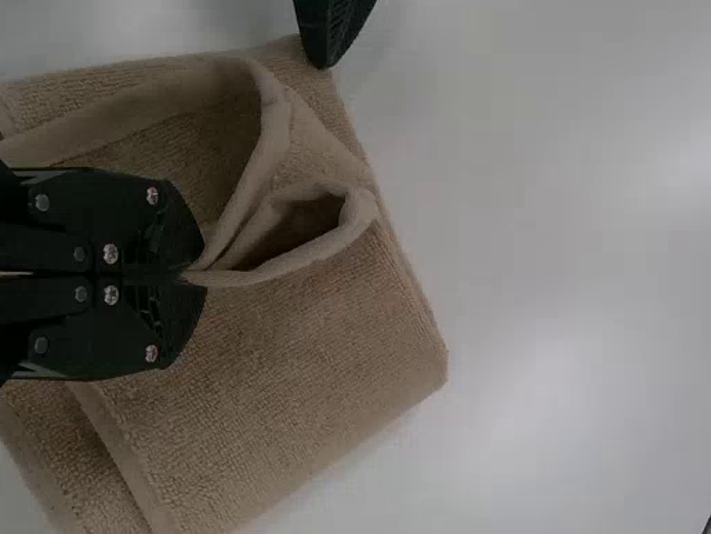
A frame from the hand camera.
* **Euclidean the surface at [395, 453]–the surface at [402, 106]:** 213 mm
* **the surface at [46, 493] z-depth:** 223 mm
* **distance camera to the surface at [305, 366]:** 268 mm
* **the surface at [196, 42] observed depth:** 288 mm
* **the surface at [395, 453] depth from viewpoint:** 314 mm
